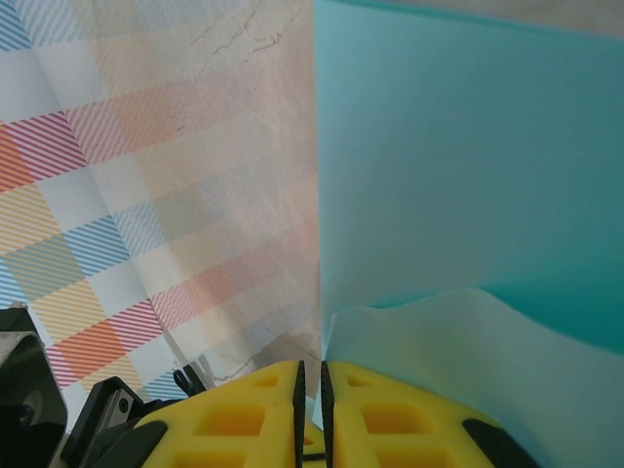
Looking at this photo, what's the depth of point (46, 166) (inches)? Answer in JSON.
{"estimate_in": 22.6}
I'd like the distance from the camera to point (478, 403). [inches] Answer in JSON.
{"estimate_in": 2.4}
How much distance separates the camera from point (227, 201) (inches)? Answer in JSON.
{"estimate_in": 5.0}
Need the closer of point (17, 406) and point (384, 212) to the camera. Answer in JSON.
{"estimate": "point (384, 212)"}
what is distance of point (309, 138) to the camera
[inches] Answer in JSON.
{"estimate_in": 2.9}
